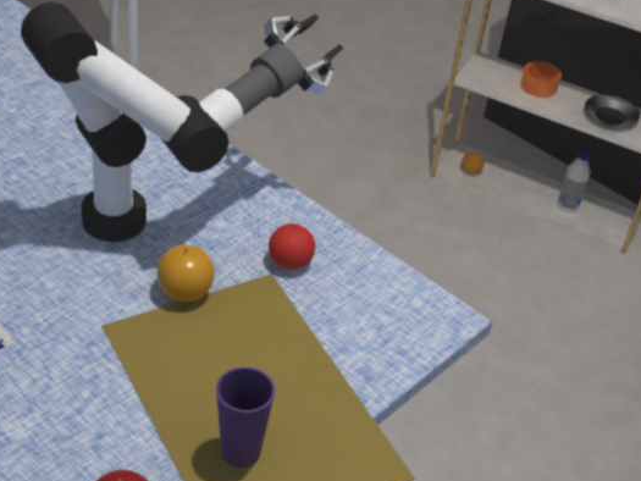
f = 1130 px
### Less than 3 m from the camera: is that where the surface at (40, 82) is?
Yes

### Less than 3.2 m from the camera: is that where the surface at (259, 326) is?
Yes

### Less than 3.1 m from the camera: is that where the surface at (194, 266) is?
Yes

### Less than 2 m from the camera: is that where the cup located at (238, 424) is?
Yes

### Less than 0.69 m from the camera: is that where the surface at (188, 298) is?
No

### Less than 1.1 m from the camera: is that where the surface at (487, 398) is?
No

